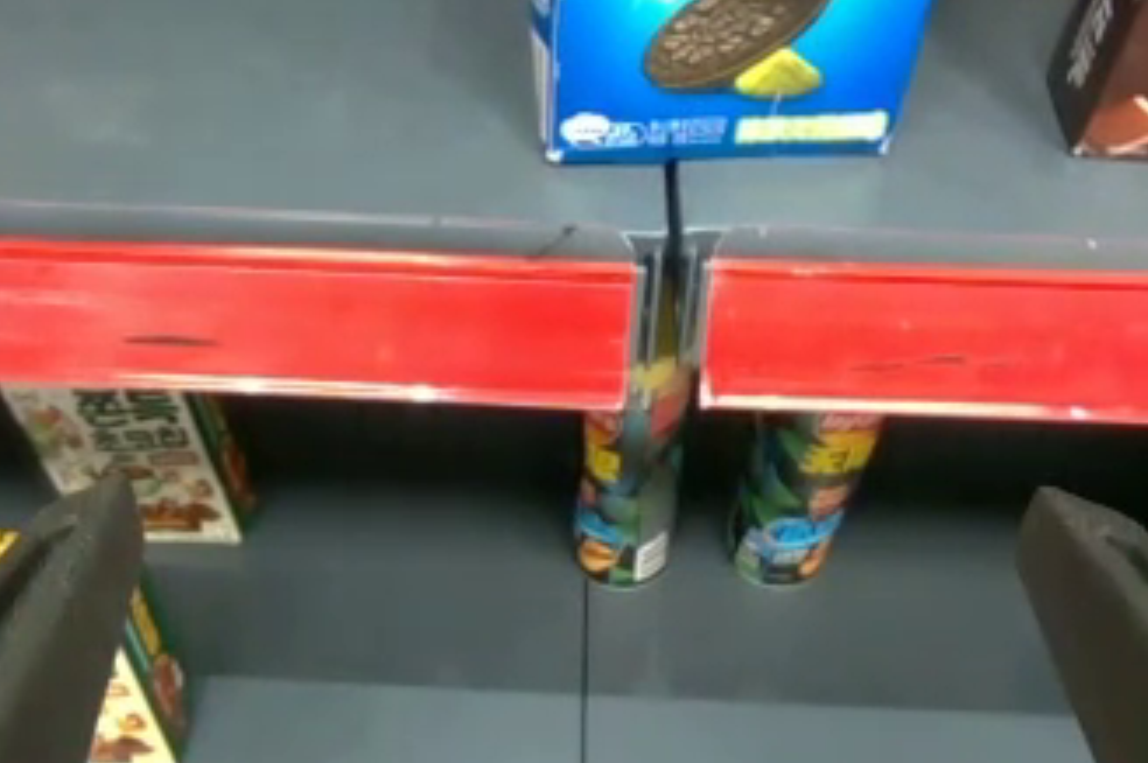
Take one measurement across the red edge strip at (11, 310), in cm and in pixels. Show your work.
Actual span ≈ 4.1 cm
Endpoints: (9, 379), (14, 239)
Span in the image = √((14 - 9)² + (379 - 239)²) = 140 px
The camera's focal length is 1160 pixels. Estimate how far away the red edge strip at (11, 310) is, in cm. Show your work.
Distance = focal length × actual span / span in the image = 1160 × 4.1 / 140 = 34.0 cm
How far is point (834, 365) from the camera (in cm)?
32.8
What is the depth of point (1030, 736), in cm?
64.1
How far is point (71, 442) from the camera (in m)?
0.67
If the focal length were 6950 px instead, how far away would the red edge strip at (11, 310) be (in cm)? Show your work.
Distance = focal length × actual span / span in the image = 6950 × 4.1 / 140 = 203.5 cm
